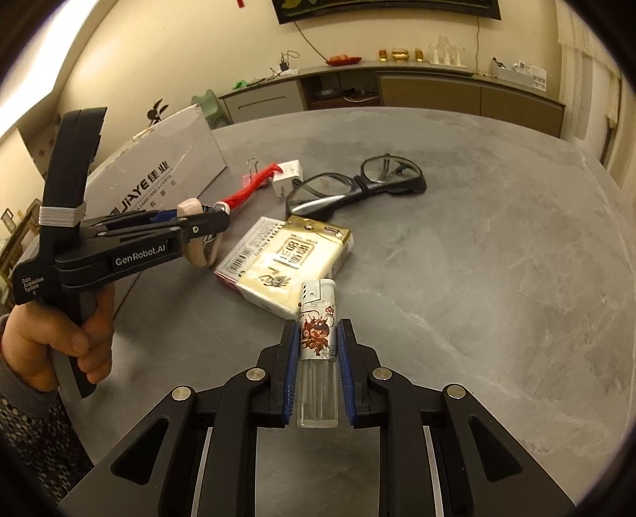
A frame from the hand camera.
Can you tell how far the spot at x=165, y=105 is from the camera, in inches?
about 67.1 inches

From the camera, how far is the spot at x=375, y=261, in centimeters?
about 18.3 centimeters

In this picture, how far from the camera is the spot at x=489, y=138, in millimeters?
about 275 millimeters

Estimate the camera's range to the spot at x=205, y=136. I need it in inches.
about 11.9 inches

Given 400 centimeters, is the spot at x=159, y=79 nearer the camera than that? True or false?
true

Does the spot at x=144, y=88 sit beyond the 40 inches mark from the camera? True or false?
true

